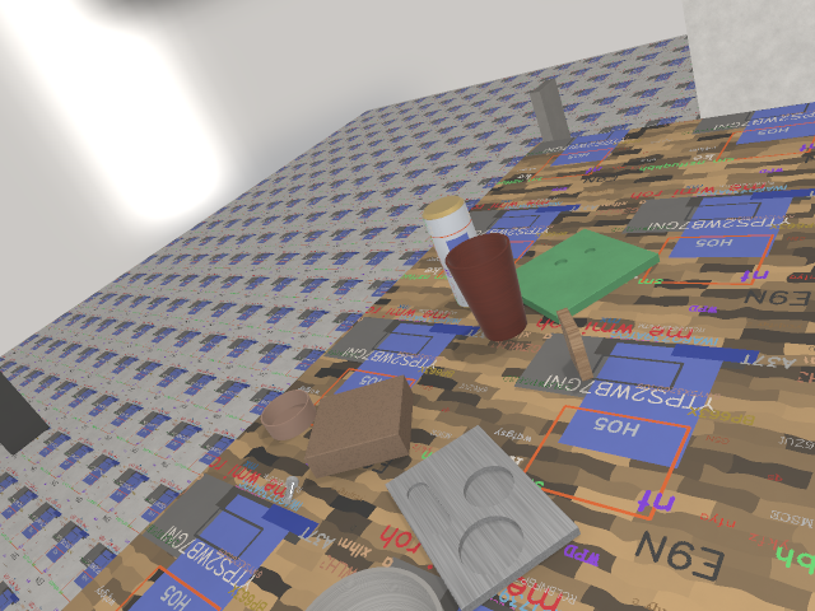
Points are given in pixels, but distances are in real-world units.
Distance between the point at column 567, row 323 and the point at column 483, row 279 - 10.9 cm
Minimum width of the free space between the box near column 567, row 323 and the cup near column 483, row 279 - 7.6 cm
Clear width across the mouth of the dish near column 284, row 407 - 5.6 cm
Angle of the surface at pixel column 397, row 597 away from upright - 27°
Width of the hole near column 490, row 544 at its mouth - 5.1 cm
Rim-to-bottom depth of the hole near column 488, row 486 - 0.6 cm
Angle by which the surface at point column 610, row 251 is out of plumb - 90°
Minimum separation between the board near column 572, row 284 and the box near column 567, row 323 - 6.4 cm
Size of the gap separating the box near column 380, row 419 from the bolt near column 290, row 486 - 1.7 cm
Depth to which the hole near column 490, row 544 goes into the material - 0.6 cm
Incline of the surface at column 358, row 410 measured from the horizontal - 0°
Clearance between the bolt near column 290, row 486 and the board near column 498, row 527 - 10.0 cm
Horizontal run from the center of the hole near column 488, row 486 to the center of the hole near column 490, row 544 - 5.6 cm
